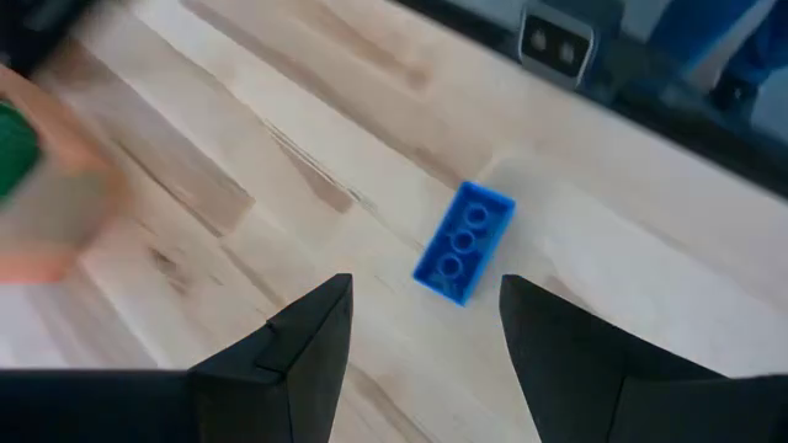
end effector to the small green studded plastic brick at (x=20, y=153) axial = 8.7 in
the small blue studded plastic brick at (x=458, y=254) left/right of gripper = right
fingers to the small blue studded plastic brick at (x=458, y=254) forward along the gripper's axis = 4.3 in
the small green studded plastic brick at (x=20, y=153) lateral offset from jaws = left: 12.3 in
